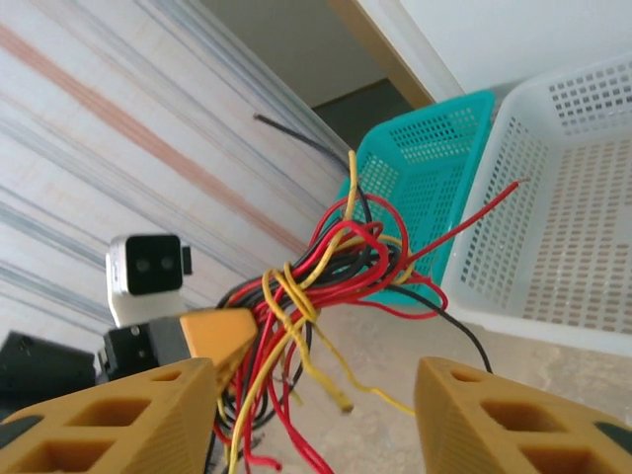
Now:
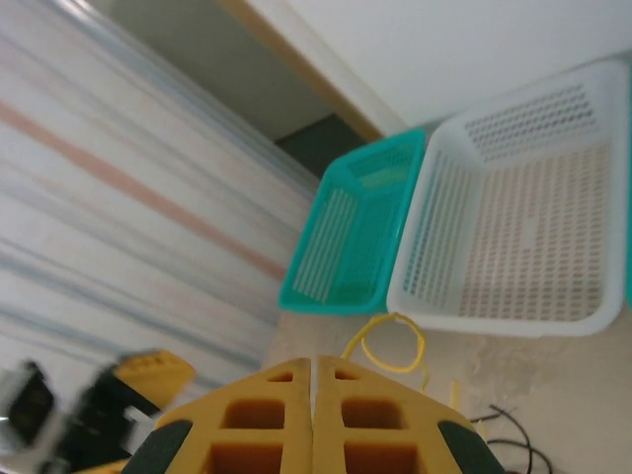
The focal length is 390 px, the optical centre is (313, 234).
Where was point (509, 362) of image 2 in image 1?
[592, 383]
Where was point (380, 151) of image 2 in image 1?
[433, 117]
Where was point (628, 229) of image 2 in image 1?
out of view
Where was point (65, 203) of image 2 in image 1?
[69, 149]
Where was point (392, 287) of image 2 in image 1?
[447, 277]
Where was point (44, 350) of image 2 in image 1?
[37, 311]
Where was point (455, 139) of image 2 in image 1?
[533, 105]
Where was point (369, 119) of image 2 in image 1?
[420, 81]
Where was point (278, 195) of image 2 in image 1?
[307, 162]
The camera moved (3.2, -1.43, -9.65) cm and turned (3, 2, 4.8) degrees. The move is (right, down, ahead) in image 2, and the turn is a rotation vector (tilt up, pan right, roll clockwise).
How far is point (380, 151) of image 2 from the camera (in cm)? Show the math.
Same point in image 1: (433, 117)
Lens distortion: small
Corrected for the turn = (433, 117) rotated by (-3, -2, -4.8) degrees = (408, 131)
Shift in x = 408 − 380 = 28 px
Pixels from centre = 408 − 313 = 95 px
Depth = (focal length × move right − pixels from centre × move ahead) / shift = (390 × 3.2 − 95 × (-9.65)) / 28 = (1248 − (-916.75)) / 28 = 2164.75 / 28 = 77.3 cm
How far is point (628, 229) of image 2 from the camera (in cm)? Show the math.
Same point in image 1: out of view, so can't triangulate
Depth ≈ 35.4 cm
